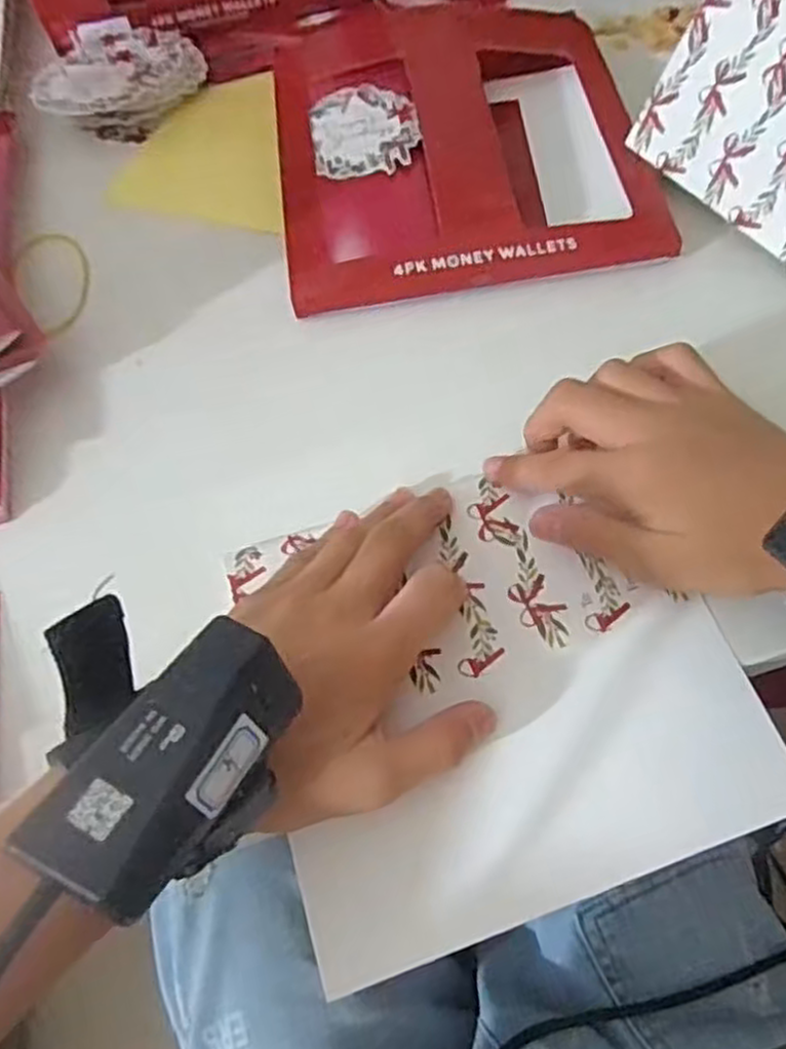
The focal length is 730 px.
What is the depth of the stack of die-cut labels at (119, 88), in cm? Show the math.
Endpoints: (31, 81), (208, 80)
Actual span ≈ 10.5 cm
Span in the image = √((208 - 31)² + (81 - 80)²) = 177 px
Depth = focal length × actual span / span in the image = 730 × 10.5 / 177 = 43.3 cm
